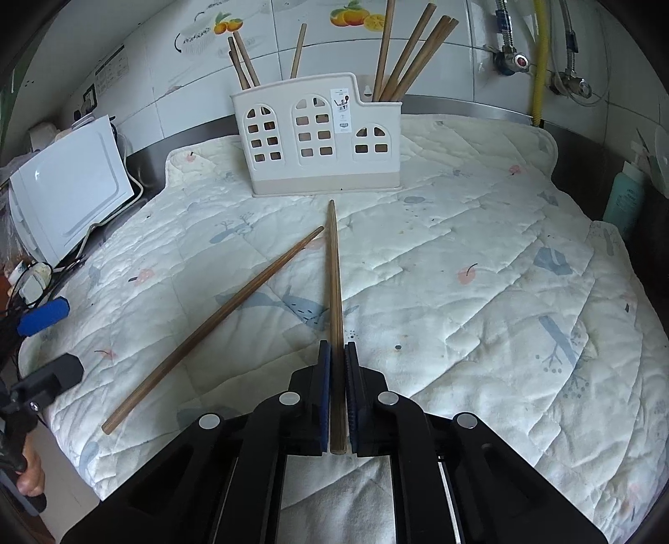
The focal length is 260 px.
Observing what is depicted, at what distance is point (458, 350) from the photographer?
0.413 ft

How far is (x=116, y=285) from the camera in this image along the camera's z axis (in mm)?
209

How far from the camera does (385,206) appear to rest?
253 mm

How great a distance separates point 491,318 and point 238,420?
146 mm

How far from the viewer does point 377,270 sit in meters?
0.182

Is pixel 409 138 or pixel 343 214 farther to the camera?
pixel 409 138

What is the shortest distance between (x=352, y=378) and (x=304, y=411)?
25 mm

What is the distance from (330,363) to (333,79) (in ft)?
0.852

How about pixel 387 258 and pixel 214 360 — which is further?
pixel 387 258

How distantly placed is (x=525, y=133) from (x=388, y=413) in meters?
0.467

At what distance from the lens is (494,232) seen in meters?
0.204

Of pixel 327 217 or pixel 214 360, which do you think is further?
pixel 327 217

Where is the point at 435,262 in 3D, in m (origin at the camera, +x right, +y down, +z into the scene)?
(0.076, -0.017, 0.182)

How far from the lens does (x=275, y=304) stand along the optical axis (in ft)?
0.550

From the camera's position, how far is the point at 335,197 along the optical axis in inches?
11.01

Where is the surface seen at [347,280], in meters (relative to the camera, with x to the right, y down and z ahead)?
(0.010, -0.003, 0.177)

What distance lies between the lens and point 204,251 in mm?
229

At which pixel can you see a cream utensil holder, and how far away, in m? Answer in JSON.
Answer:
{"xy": [319, 136], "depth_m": 0.249}
